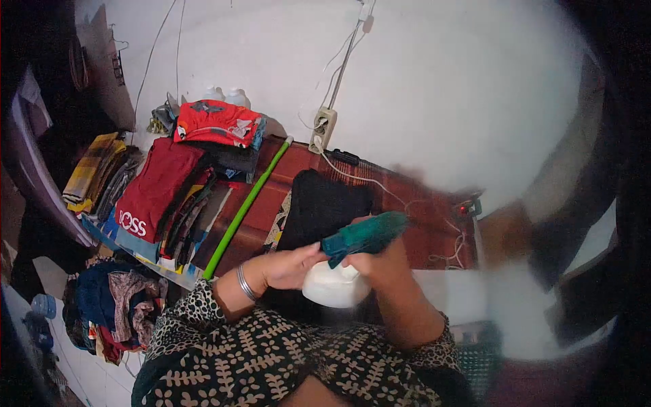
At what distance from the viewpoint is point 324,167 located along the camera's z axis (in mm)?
793

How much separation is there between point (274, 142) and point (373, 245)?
752 millimetres

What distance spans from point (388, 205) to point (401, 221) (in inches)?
22.92

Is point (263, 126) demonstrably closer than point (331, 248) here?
No

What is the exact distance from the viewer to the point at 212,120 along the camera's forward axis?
0.51 meters

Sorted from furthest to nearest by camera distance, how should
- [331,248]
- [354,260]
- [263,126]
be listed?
[263,126], [354,260], [331,248]

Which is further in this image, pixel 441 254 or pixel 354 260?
pixel 441 254

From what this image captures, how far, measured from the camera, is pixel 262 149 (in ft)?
2.70

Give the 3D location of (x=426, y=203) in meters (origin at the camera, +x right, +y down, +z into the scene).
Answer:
(0.461, -0.038, 0.764)

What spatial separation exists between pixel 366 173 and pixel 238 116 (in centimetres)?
53.1

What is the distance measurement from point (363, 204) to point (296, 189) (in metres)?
0.20

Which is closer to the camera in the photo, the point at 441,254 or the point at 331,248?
the point at 331,248

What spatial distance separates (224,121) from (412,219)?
72.2cm

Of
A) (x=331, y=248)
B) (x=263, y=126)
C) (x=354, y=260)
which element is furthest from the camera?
(x=263, y=126)

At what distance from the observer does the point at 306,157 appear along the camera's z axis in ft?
2.67

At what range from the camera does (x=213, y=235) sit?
569mm

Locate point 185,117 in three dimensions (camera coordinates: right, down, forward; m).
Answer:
(-0.375, -0.276, 0.480)

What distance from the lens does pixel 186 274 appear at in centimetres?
50.0

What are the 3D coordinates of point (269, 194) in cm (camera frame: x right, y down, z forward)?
(-14.8, -6.1, 68.6)

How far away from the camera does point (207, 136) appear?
1.650 feet

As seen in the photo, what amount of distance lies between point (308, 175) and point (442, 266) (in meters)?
0.55

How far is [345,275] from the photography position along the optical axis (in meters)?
0.26

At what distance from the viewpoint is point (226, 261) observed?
54.2cm
